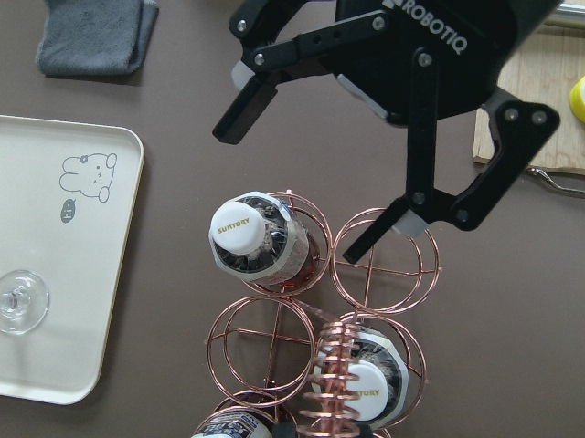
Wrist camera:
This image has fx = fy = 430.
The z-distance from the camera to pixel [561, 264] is 45.3 centimetres.
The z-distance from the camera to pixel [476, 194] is 17.6 centimetres.
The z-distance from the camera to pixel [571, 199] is 46.6 centimetres.
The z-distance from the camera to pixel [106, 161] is 49.7 centimetres.
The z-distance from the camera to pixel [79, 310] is 46.4 centimetres.
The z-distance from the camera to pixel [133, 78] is 51.9 centimetres.
